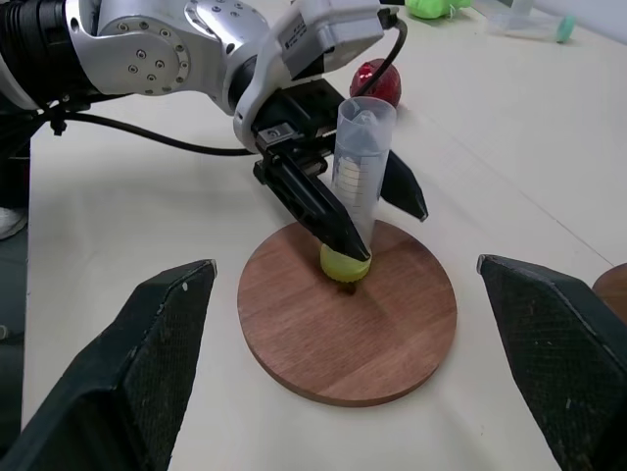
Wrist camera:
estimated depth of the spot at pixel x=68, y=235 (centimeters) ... 30
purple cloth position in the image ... not in frame
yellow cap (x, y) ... x=346, y=263
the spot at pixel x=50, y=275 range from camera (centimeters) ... 28
